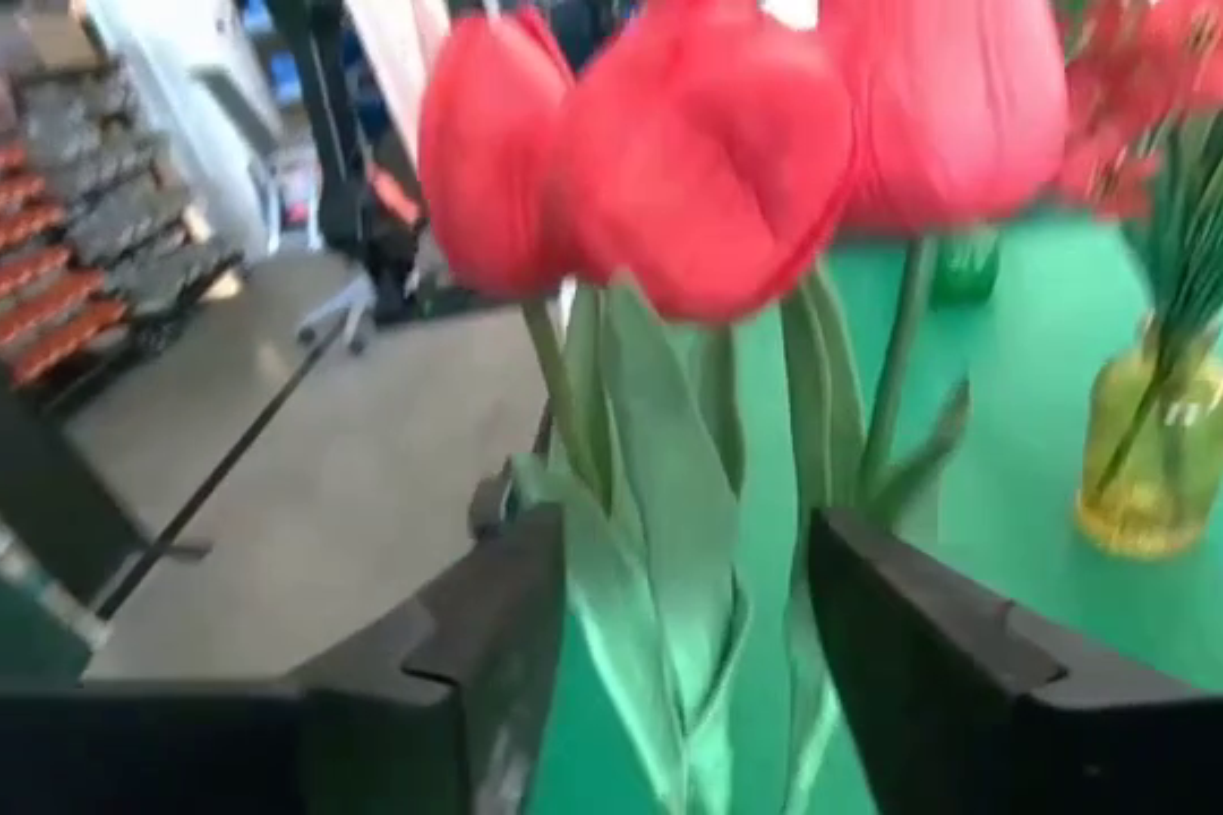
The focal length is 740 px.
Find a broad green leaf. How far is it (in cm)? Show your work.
Position in the image: (608, 587)
Edge pixels: (588, 638), (654, 609)
Apparent size = √((654 - 588)² + (638 - 609)²) = 72 px
Real size ≈ 1.3 cm
Distance from the camera = focal length × real size / apparent size = 740 × 1.3 / 72 = 13.4 cm
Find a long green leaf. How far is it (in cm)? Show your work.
Position in the image: (664, 440)
Edge pixels: (640, 509), (730, 489)
Apparent size = √((730 - 640)² + (509 - 489)²) = 92 px
Real size ≈ 1.5 cm
Distance from the camera = focal length × real size / apparent size = 740 × 1.5 / 92 = 12.1 cm
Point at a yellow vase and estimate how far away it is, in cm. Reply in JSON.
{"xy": [1167, 404], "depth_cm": 36.3}
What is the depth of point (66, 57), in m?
3.498
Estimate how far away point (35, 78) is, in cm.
336.0
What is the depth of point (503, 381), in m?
2.633
